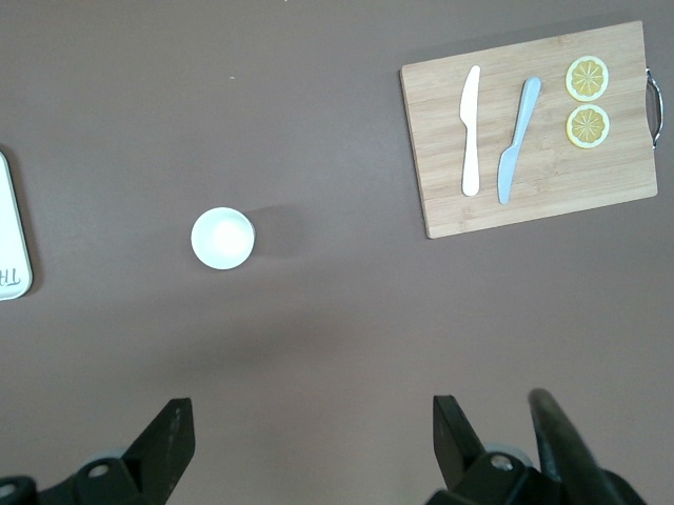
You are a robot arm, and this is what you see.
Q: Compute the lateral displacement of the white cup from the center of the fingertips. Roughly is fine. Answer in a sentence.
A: The lateral offset of the white cup from the gripper fingertips is 14 cm left.
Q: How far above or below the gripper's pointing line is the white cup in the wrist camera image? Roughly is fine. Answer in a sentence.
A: To bring the jaws onto the white cup vertically in the wrist view, the gripper should travel 4 cm up.
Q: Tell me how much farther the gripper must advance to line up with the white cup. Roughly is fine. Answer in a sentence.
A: Looking down the gripper's axis, the fingertips are behind the white cup by 37 cm.
